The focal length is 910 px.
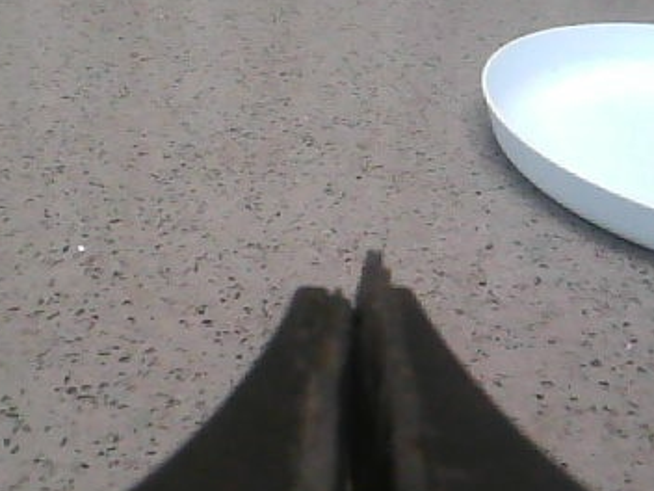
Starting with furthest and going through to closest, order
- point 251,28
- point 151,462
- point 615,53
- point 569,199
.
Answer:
1. point 251,28
2. point 615,53
3. point 569,199
4. point 151,462

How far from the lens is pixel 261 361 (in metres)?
0.10

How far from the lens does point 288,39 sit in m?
0.41

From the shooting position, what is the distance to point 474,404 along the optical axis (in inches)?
3.56

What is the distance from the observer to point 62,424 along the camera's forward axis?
20.6 centimetres

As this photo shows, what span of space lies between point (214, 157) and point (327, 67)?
0.317ft

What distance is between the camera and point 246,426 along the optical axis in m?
0.08

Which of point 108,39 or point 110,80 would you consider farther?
point 108,39

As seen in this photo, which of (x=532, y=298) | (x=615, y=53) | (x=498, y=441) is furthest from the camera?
(x=615, y=53)

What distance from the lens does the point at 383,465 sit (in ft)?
0.29

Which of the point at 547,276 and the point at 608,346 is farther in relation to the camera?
the point at 547,276

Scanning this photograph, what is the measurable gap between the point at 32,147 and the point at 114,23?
0.416 feet

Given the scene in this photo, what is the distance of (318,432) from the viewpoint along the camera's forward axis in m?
0.08

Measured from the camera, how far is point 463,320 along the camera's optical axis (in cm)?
24.5

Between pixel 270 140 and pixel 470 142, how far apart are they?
75 millimetres

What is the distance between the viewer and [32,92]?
13.64 inches

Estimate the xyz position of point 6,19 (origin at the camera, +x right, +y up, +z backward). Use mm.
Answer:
(-145, 102, -411)

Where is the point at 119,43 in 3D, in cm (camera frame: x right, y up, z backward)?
(-9.0, 8.8, -39.4)

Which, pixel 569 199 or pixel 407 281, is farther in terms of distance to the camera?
pixel 569 199

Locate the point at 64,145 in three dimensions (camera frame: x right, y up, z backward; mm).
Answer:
(-89, 34, -313)

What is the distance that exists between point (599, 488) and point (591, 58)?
0.796ft

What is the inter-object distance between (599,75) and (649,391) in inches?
7.94

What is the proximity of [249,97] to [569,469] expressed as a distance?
20.5 cm
